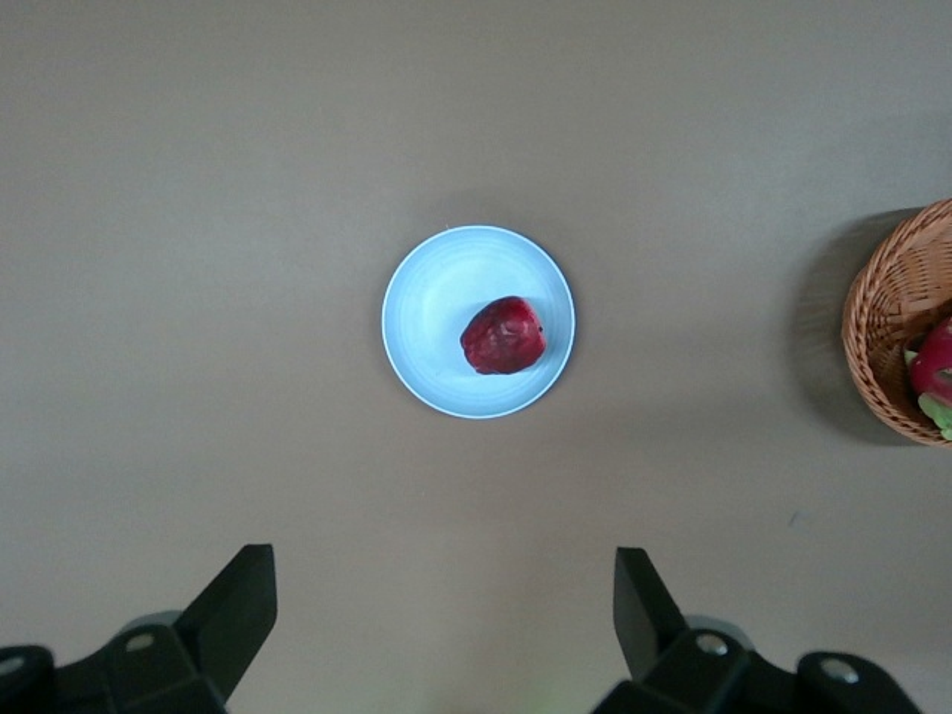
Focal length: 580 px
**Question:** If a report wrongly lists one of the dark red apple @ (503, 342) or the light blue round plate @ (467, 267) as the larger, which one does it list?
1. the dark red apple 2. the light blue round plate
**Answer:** 1

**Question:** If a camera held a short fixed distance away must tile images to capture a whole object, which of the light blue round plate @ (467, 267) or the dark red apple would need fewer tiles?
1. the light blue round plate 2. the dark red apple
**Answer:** 2

